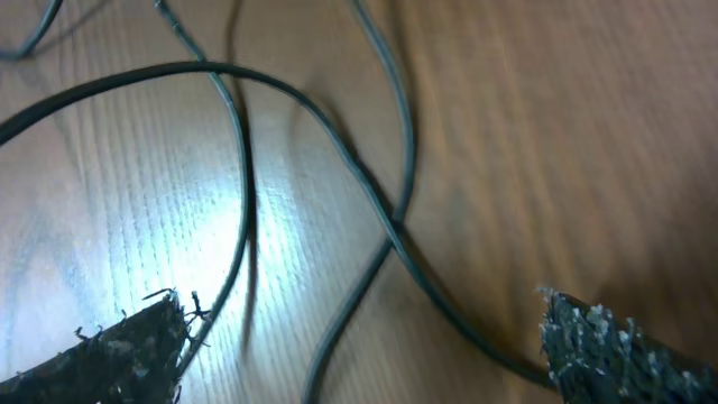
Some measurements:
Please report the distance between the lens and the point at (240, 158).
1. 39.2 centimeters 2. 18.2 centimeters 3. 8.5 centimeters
2

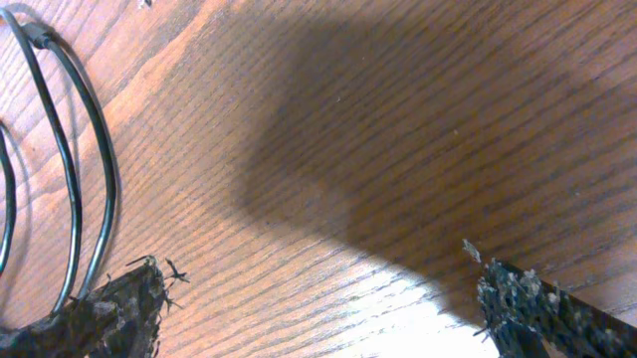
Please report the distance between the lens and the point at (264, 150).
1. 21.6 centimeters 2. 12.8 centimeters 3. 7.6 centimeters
2

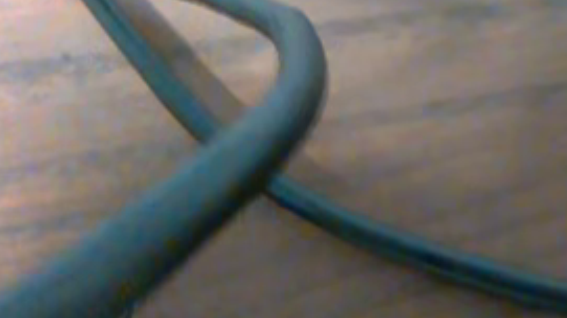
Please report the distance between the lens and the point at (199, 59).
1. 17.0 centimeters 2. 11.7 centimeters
2

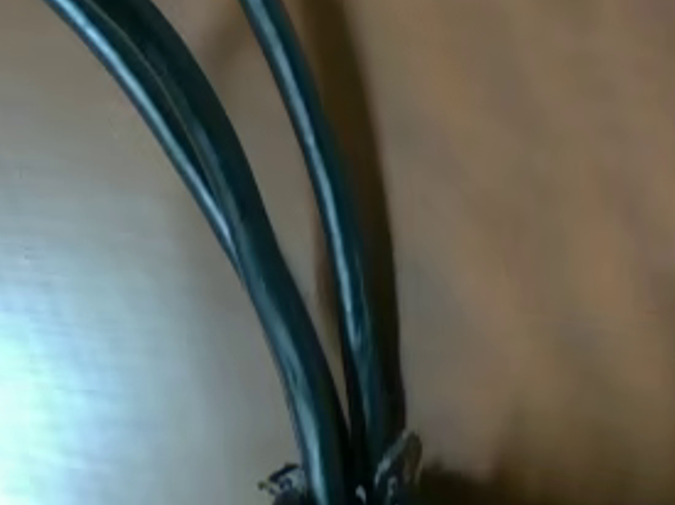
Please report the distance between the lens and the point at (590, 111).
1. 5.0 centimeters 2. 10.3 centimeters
2

